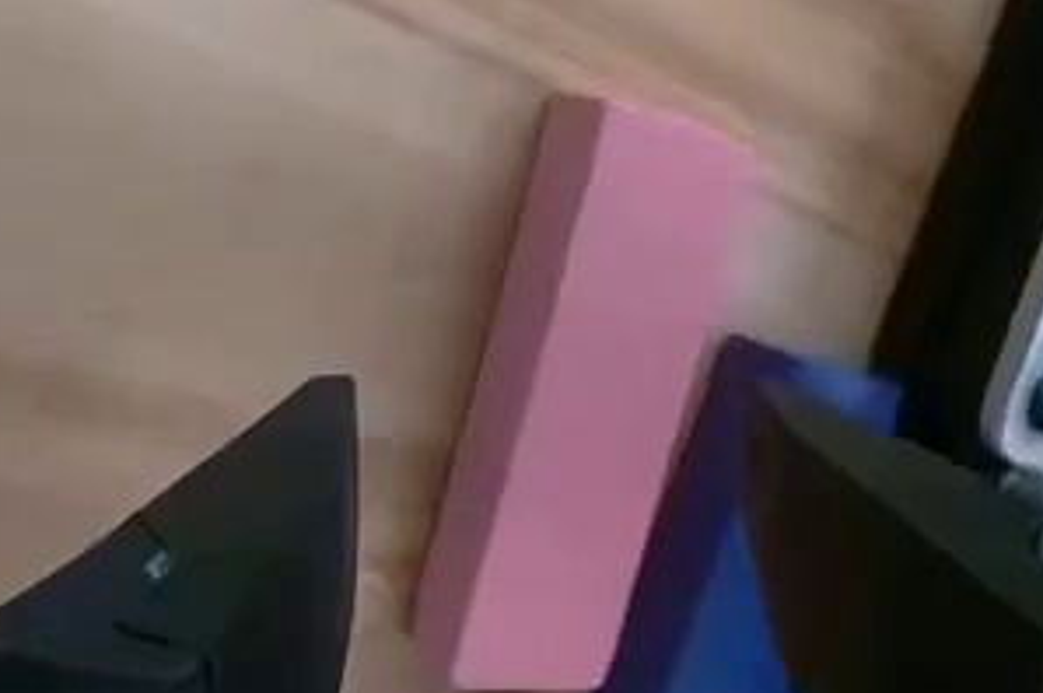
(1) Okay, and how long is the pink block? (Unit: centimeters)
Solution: 8.0 cm.
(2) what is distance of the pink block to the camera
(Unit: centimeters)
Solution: 15.0 cm.
